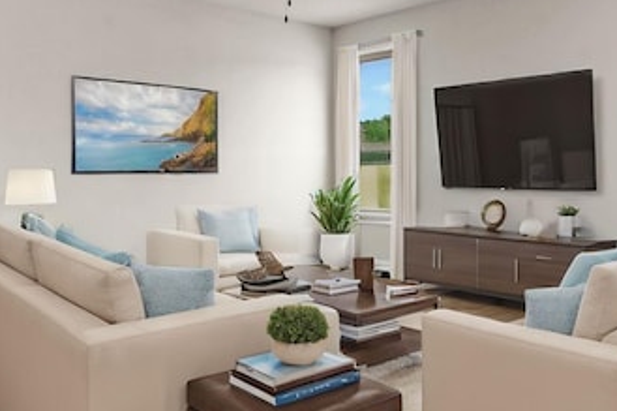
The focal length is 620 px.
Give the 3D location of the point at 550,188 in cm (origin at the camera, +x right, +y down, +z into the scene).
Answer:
(204, -15, 519)

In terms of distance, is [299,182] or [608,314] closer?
[608,314]

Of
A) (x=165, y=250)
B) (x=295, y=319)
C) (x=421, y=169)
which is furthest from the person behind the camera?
(x=421, y=169)

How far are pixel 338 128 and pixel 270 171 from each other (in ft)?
3.30

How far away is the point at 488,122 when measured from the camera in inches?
220

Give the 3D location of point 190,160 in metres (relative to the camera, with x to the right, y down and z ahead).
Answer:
(-1.15, -0.45, 6.00)

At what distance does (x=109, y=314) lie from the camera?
192 cm

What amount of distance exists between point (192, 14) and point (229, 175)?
1647mm

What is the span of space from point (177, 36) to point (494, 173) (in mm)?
3263

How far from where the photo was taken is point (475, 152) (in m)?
5.71

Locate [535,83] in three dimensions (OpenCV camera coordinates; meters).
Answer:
(1.94, -1.05, 5.21)

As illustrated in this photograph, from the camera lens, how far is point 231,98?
248 inches

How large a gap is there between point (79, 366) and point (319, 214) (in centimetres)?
524

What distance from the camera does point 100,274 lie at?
1922mm

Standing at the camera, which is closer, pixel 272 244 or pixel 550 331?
pixel 550 331

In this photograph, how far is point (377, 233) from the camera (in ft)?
22.7

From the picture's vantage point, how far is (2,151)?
490 cm

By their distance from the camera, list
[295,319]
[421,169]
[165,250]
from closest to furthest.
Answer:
[295,319]
[165,250]
[421,169]

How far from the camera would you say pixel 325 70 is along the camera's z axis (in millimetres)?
7136

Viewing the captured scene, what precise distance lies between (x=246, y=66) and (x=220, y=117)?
0.65 metres

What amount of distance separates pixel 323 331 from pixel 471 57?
15.5ft

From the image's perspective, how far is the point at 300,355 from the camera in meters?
1.68

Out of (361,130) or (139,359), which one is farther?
(361,130)
